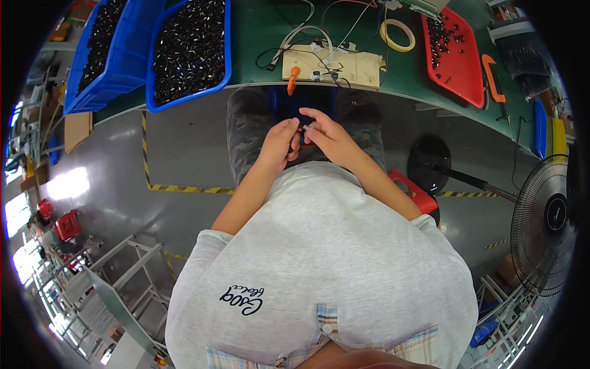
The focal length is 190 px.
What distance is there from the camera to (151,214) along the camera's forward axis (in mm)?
1281

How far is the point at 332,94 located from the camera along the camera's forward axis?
0.87m

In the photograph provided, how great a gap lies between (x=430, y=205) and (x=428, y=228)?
0.51 metres

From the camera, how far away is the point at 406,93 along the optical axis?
1.142 feet

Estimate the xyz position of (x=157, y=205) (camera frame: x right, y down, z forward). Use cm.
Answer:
(-112.1, 16.0, 125.1)

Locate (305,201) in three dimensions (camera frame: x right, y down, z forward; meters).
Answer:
(0.023, 0.030, 0.359)

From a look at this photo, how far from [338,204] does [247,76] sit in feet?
1.04

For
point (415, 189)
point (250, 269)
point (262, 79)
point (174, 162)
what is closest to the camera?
point (250, 269)

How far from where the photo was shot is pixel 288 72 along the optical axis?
322 mm

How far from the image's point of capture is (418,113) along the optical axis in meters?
0.99

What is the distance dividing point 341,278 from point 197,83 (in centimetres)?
43.7

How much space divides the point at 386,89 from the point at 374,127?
0.896 ft

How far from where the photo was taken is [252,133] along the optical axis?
1.719ft

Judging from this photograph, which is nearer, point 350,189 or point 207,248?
point 207,248

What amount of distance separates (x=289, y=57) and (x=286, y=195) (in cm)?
29.0

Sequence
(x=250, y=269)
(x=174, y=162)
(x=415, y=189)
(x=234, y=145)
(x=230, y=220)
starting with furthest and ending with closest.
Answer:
(x=174, y=162) > (x=415, y=189) > (x=234, y=145) > (x=230, y=220) > (x=250, y=269)

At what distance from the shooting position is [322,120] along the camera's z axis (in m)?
0.36

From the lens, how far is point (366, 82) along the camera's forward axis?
322mm

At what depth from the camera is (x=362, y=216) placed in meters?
0.31

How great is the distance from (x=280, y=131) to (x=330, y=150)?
4.70 inches

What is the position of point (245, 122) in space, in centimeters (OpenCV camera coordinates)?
(-14.3, -19.0, 52.9)

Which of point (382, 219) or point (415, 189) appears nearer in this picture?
point (382, 219)

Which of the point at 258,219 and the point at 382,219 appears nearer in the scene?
the point at 382,219
